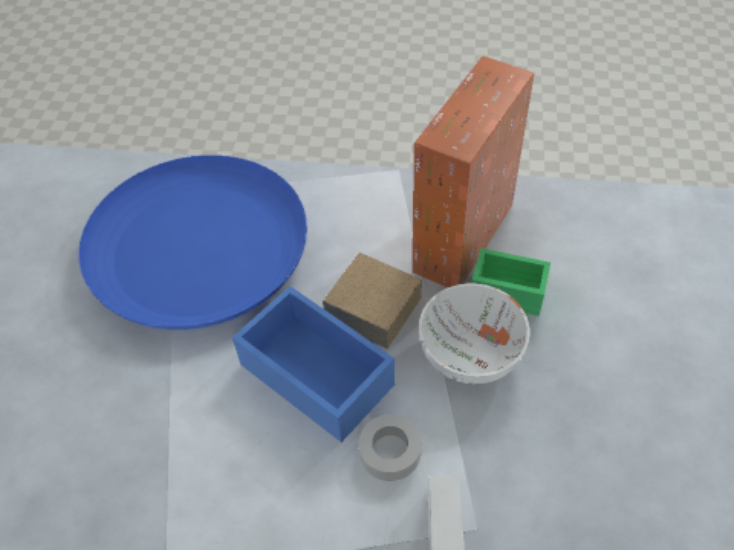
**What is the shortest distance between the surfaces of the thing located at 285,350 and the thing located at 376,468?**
roughly 1.2cm

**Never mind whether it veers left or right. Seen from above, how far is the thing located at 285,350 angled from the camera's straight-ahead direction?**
roughly 47 deg

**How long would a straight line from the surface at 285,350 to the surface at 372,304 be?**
roughly 9.6cm

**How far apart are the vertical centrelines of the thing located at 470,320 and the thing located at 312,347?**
roughly 15.1cm

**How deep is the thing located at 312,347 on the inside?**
roughly 4.3cm

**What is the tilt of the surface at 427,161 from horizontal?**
roughly 90 deg

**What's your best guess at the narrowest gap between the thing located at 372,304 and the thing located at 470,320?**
roughly 2.4cm

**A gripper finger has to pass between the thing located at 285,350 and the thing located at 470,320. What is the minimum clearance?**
roughly 3.0cm

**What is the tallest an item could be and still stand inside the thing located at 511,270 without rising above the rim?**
roughly 3.1cm

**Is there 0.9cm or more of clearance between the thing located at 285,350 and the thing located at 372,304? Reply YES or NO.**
YES

